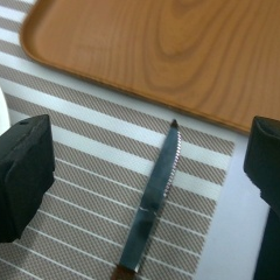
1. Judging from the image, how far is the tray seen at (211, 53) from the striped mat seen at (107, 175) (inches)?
Roughly 5.1 in.
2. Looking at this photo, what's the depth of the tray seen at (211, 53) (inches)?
Approximately 8.3 in.
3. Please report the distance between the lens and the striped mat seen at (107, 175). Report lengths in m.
It's roughly 0.181 m from the lens.
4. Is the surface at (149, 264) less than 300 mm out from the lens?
Yes
